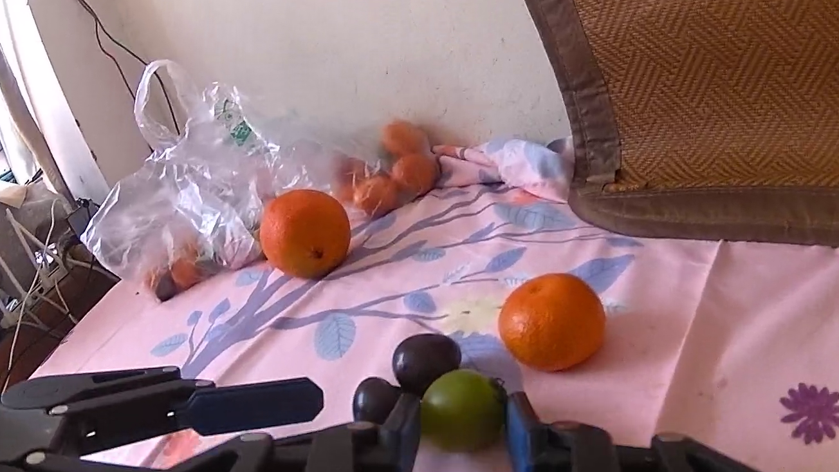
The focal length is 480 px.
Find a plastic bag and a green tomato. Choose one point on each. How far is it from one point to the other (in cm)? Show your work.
Plastic bag: pixel (183, 219), depth ≈ 42.9 cm
Green tomato: pixel (462, 405), depth ≈ 14.1 cm
Difference across the image ≈ 30.1 cm
Depth difference = 42.9 - 14.1 = 28.8 cm
Total distance = √(difference across the image² + depth difference²) = √(30.1² + 28.8²) = 41.7 cm
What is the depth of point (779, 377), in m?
0.142
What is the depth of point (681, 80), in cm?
26.7
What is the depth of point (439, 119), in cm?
41.9
